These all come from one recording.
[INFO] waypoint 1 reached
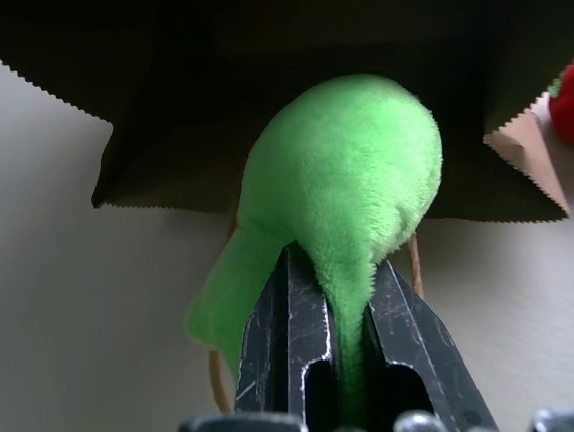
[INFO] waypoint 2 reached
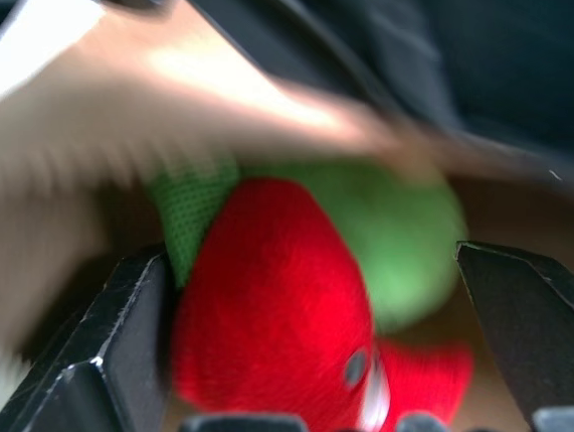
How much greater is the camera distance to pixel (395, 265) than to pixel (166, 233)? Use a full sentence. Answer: Depth-wise, pixel (395, 265) exceeds pixel (166, 233) by 3.3cm.
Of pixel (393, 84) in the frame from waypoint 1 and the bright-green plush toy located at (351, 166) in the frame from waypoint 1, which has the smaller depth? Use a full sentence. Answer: Comparing pixel (393, 84) in the frame from waypoint 1 with the bright-green plush toy located at (351, 166) in the frame from waypoint 1, the nearer to the camera is the bright-green plush toy located at (351, 166) in the frame from waypoint 1.
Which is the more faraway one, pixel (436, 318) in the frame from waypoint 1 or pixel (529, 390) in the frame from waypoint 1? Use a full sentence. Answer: Between pixel (436, 318) in the frame from waypoint 1 and pixel (529, 390) in the frame from waypoint 1, the object deeper in the scene is pixel (529, 390) in the frame from waypoint 1.
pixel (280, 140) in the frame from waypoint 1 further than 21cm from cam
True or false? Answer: False.
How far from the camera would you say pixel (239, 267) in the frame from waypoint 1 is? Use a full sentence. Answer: From the lens, pixel (239, 267) in the frame from waypoint 1 is about 10.9cm away.
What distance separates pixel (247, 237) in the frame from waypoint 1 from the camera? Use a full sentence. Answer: Pixel (247, 237) in the frame from waypoint 1 lies at roughly 11.0cm from the camera.
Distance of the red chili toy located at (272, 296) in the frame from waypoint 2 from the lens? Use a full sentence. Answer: The red chili toy located at (272, 296) in the frame from waypoint 2 sits 7.5cm from the camera.
